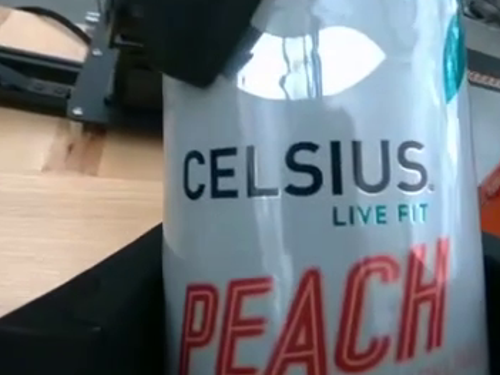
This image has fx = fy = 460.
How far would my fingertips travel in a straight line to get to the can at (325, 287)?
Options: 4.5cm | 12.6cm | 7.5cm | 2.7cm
4.5cm
